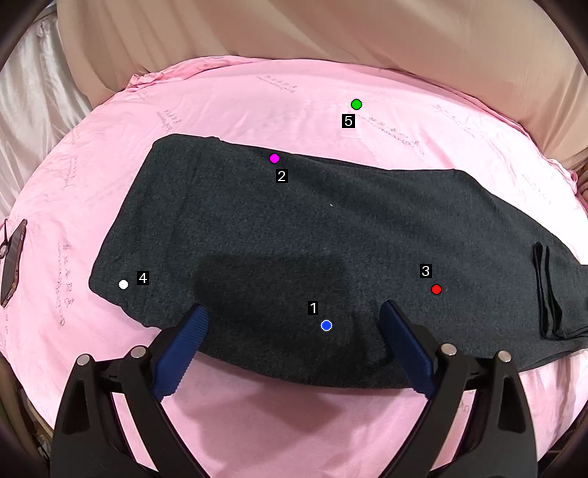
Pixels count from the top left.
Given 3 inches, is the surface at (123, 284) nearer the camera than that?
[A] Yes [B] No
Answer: [B]
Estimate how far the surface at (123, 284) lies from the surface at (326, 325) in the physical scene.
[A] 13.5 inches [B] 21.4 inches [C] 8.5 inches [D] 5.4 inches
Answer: [D]
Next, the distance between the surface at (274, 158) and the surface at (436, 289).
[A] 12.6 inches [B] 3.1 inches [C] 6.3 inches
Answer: [C]
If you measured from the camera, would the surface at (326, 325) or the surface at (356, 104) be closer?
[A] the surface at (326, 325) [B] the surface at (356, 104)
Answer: [A]
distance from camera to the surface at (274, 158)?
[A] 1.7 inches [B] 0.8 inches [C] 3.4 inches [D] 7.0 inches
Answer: [D]
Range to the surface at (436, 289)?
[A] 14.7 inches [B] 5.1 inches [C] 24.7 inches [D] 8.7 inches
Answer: [B]
